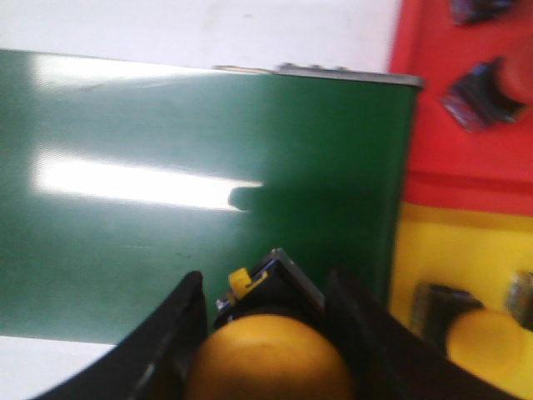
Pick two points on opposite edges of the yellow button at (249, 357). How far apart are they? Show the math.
Actual span ≈ 3.0 cm
Edges: (196, 357), (340, 357)
Apparent span = 340 − 196 = 144 px
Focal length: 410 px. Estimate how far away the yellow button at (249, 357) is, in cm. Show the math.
Depth = focal length × actual span / apparent span = 410 × 3.0 / 144 = 8.5 cm
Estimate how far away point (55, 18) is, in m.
0.29
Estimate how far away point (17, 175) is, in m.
0.21
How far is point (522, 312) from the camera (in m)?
0.27
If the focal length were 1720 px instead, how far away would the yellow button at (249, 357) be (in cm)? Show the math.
Depth = focal length × actual span / apparent span = 1720 × 3.0 / 144 = 35.8 cm
